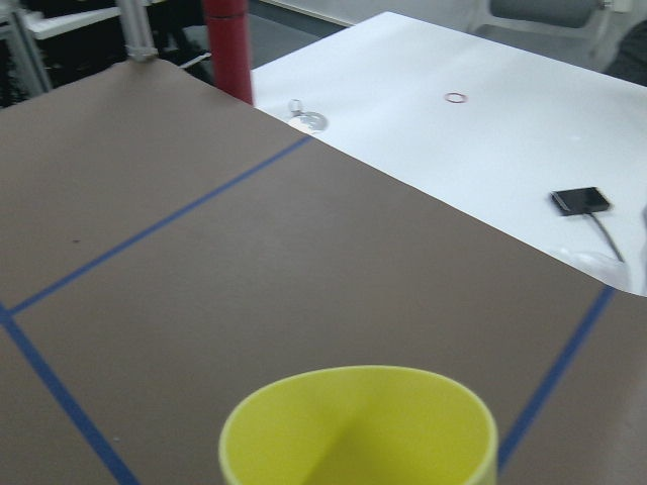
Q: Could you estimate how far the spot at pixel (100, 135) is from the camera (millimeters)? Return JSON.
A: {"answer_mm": 631}
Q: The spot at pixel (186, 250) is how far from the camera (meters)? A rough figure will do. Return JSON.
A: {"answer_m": 0.48}
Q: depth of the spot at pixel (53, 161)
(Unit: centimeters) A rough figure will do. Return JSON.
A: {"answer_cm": 59}
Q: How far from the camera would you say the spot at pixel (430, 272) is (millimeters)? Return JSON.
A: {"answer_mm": 450}
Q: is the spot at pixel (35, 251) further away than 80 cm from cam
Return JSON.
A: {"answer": false}
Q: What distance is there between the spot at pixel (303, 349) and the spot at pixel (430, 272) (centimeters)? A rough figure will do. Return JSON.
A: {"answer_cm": 15}
